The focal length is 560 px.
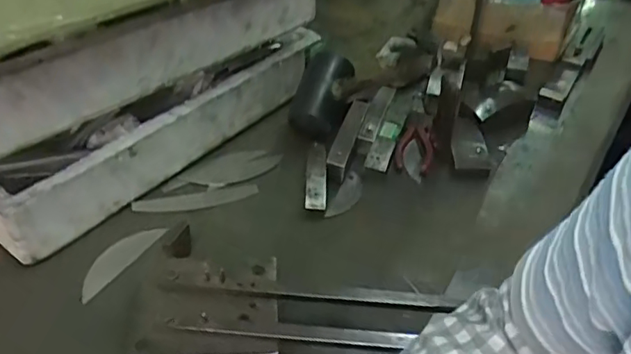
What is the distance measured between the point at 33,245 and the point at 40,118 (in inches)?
5.56

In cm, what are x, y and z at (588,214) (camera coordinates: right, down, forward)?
(15.3, 2.1, 31.1)

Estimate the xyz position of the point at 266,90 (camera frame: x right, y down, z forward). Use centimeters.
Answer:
(-7.3, -13.0, 83.4)

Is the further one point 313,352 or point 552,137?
point 552,137

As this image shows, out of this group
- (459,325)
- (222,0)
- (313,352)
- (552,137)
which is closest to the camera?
(459,325)

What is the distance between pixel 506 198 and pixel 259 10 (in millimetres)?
412

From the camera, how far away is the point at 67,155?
642mm

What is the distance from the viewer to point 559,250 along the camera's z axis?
0.333 m

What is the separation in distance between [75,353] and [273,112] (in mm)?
456

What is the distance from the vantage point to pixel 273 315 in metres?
0.555

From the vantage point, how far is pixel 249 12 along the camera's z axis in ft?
2.264

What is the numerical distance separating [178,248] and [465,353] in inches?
13.24

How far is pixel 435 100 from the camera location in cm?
89.5

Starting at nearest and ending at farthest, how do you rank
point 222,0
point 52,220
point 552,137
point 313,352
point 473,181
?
point 313,352
point 52,220
point 222,0
point 473,181
point 552,137

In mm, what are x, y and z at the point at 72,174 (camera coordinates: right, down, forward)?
(-267, -3, 611)

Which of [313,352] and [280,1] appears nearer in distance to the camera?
[313,352]

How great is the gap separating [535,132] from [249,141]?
46.2 cm

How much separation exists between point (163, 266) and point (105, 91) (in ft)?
0.661

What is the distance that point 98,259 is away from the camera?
62.2 centimetres

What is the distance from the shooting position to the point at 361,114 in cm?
80.8

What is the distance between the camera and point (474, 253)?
2.435 feet

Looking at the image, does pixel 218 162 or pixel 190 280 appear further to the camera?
pixel 218 162

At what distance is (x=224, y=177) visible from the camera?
0.781 meters
